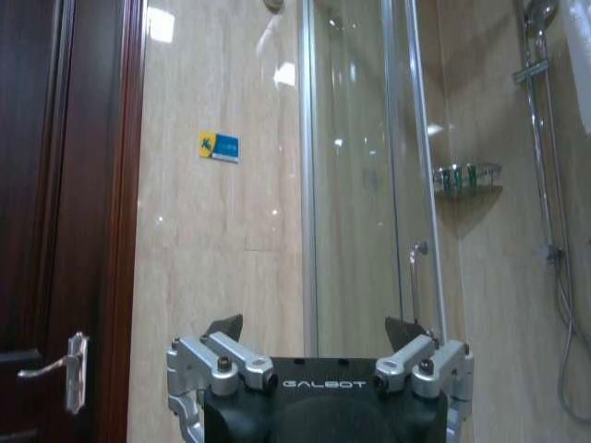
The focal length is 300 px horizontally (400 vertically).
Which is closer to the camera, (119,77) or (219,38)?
(119,77)

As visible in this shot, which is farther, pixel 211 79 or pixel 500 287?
pixel 500 287

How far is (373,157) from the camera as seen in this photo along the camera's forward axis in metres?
0.817

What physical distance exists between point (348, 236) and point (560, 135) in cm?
89.0

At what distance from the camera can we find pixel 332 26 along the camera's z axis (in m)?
1.102

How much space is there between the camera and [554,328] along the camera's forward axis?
1.104 meters

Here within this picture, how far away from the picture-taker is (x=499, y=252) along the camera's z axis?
1287 millimetres

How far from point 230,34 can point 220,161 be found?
1.110ft

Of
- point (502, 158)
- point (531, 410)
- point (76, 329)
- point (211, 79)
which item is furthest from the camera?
point (502, 158)

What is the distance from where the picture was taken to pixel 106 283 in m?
0.757

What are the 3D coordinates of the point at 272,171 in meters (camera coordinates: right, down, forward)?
(-0.086, -0.133, 1.014)

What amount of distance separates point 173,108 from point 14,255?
48.8 cm

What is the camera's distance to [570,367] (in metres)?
1.062

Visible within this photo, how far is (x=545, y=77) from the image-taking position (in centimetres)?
114.0

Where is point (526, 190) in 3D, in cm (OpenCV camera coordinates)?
(91.8, -10.1, 120.5)

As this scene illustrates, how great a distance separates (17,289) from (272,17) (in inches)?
38.33

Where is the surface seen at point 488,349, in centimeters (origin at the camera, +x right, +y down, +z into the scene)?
(82.6, 40.7, 129.8)

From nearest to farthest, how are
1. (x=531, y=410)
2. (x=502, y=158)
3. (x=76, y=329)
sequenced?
(x=76, y=329), (x=531, y=410), (x=502, y=158)

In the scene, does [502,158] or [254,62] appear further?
[502,158]

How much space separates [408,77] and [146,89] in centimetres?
72.6

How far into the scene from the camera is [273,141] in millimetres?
1031

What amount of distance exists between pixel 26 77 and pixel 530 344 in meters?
1.796

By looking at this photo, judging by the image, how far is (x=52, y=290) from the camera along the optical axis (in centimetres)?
78.7
